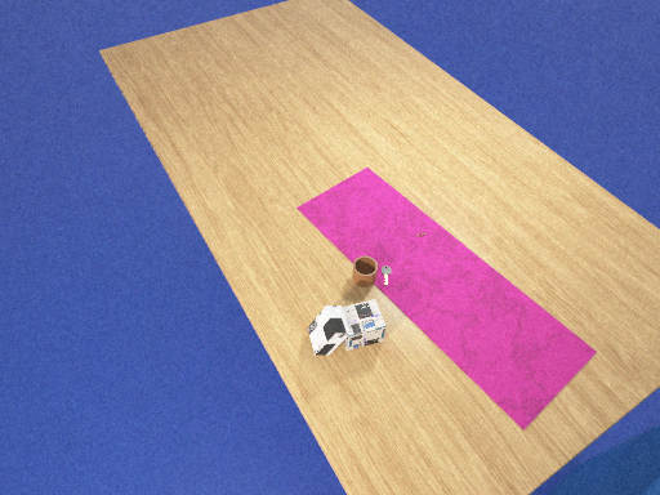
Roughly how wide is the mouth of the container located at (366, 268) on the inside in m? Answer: 0.039
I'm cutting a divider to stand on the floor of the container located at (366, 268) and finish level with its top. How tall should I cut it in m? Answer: 0.034
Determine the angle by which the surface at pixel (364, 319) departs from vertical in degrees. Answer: 90
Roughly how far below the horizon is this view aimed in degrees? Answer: 53
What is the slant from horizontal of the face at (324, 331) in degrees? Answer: 61
